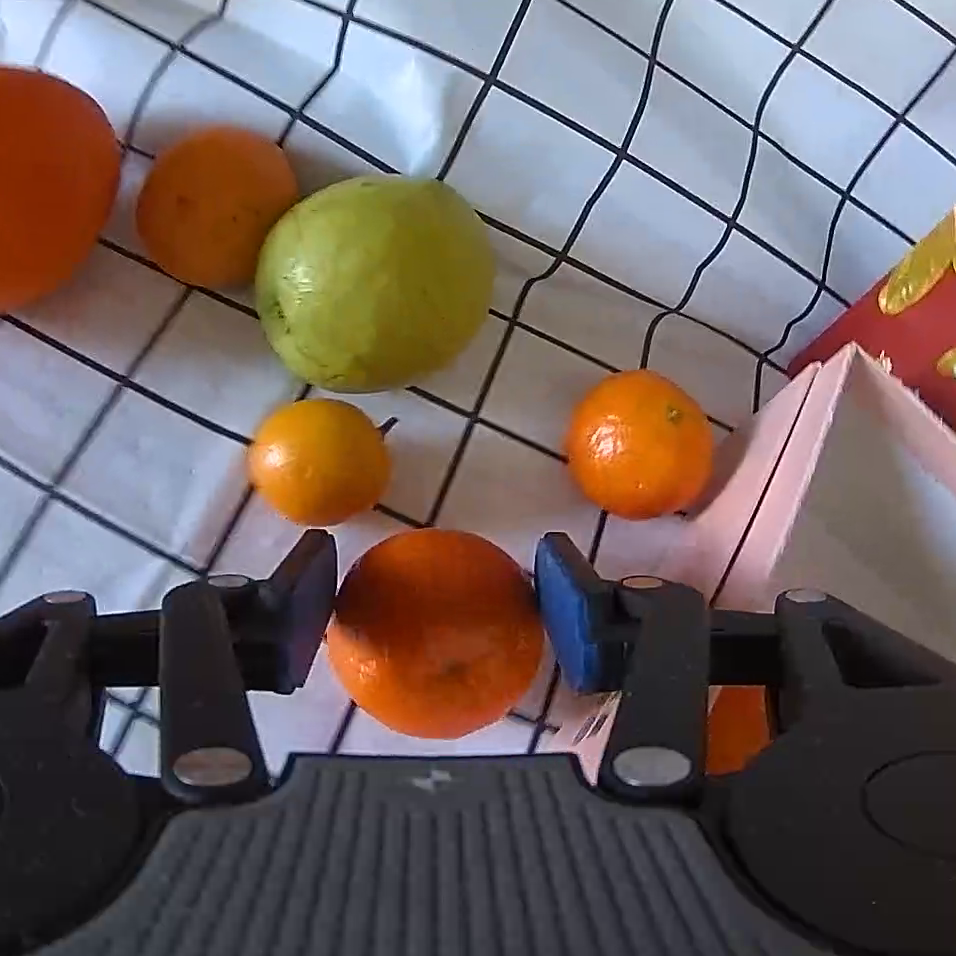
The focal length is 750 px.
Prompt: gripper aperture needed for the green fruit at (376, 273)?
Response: 6.2cm

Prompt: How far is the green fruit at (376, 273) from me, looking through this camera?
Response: 18.0cm

